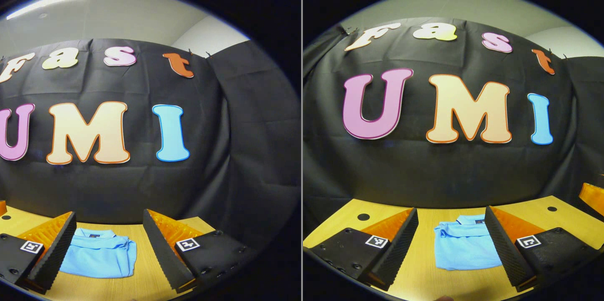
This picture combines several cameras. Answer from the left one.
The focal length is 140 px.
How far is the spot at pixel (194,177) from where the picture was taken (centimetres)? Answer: 64.1 cm
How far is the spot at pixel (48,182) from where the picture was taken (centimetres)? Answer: 43.1 cm
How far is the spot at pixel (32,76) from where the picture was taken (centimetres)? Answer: 36.7 cm
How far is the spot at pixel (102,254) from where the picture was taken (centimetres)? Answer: 28.0 cm
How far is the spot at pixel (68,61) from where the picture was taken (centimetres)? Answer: 46.5 cm
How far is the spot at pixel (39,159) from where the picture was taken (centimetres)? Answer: 41.3 cm
